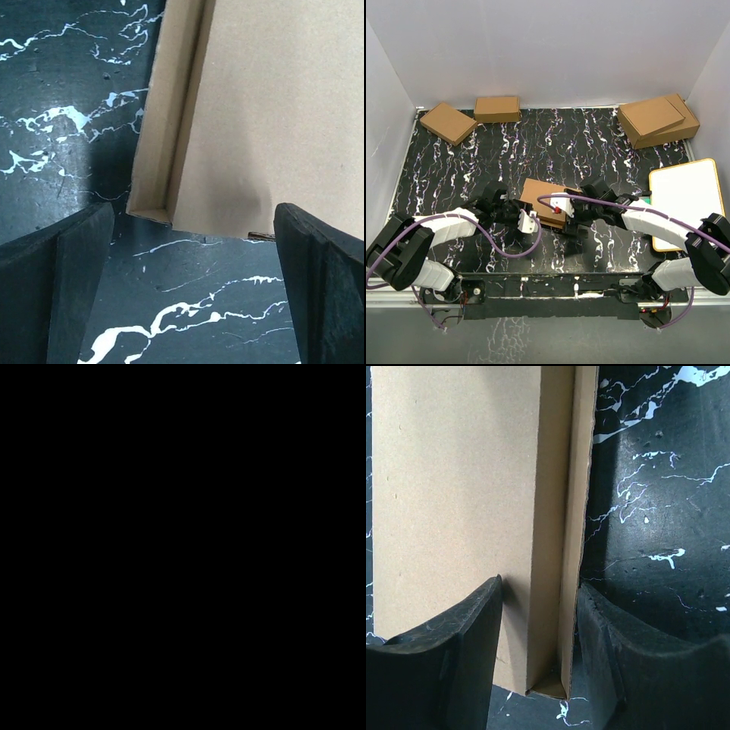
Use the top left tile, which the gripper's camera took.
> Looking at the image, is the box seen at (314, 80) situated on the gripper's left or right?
It's right for the box seen at (314, 80).
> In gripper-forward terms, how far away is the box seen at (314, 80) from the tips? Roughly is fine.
Approximately 5 centimeters.
